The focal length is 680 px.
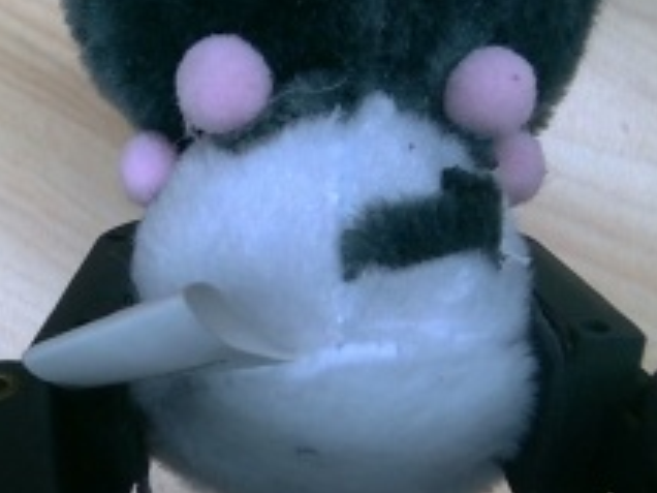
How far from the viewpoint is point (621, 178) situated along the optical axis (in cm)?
21.5

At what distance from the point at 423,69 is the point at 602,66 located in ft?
0.565

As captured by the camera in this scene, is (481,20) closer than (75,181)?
Yes

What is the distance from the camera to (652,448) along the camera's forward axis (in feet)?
0.225

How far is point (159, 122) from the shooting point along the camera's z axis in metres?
0.070

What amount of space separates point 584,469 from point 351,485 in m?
0.030

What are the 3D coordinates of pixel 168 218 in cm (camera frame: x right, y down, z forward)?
(-1.5, -0.3, 6.3)

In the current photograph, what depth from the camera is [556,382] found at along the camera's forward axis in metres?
0.073

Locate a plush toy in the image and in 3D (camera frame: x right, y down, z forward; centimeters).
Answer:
[330, 168], at (0.0, -0.7, 5.8)

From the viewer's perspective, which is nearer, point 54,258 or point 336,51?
point 336,51

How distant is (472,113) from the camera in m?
0.063

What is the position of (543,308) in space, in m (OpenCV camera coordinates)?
(0.024, 0.007, 0.079)

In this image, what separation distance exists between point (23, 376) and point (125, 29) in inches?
1.49

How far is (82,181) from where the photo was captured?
199 millimetres

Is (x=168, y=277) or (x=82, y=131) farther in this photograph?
(x=82, y=131)

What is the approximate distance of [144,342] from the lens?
0.060 meters

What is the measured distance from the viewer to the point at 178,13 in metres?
0.062

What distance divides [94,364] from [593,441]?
0.053 metres
